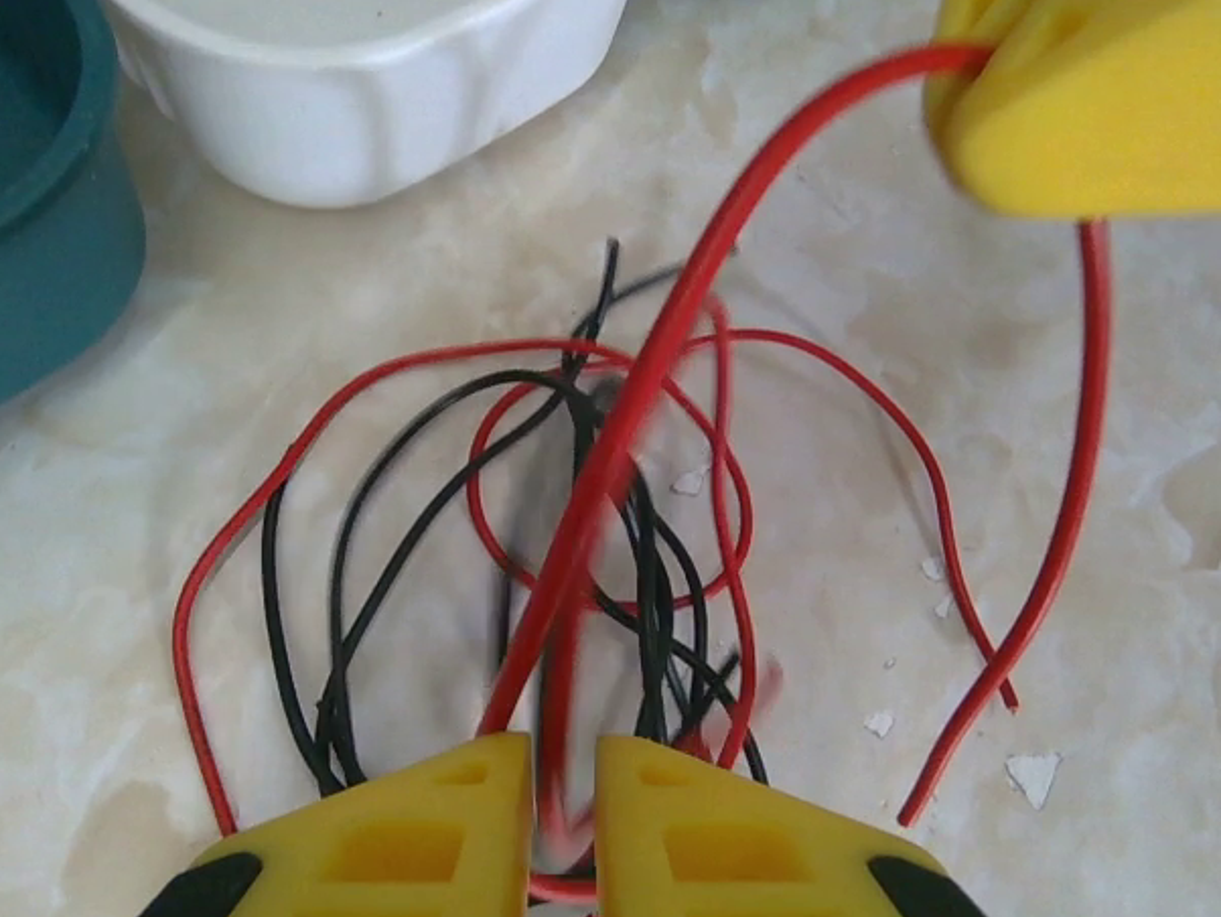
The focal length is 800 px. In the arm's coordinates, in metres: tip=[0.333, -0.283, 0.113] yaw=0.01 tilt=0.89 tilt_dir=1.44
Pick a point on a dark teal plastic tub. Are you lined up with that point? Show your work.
Dark teal plastic tub: pixel (33, 222)
Where the gripper would land if lowered straight down: (492, 805)
Error right in the image ≈ -0.094 m
Error up in the image ≈ 0.096 m
Image right, in the arm's axes = (cos(yaw), sin(yaw)) = (cos(0.01), sin(0.01)) = (1.000, 0.010)
Image up, in the arm's axes = (-sin(yaw), cos(yaw)) = (-0.010, 1.000)
Move = error right × image right + error up × image up = -0.094 × (1.000, 0.010) + 0.096 × (-0.010, 1.000) = (-0.095, 0.095) m
Goal = tip + move = (0.333, -0.283) + (-0.095, 0.095) = (0.238, -0.188) m
Length of the move = √((-0.095)² + 0.095²) = 0.134 m
Lined up (within 0.02 m)? 0.134 ≥ 0.02, so no
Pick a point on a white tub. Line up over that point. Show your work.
White tub: pixel (321, 96)
Where the gripper would land if lowered straight down: (492, 805)
Error right in the image ≈ -0.050 m
Error up in the image ≈ 0.143 m
Image right, in the arm's axes = (cos(yaw), sin(yaw)) = (cos(0.01), sin(0.01)) = (1.000, 0.010)
Image up, in the arm's axes = (-sin(yaw), cos(yaw)) = (-0.010, 1.000)
Move = error right × image right + error up × image up = -0.050 × (1.000, 0.010) + 0.143 × (-0.010, 1.000) = (-0.051, 0.142) m
Goal = tip + move = (0.333, -0.283) + (-0.051, 0.142) = (0.282, -0.141) m
Length of the move = √((-0.051)² + 0.142²) = 0.151 m
Lined up before moving (within 0.02 m)? 0.151 ≥ 0.02, so no
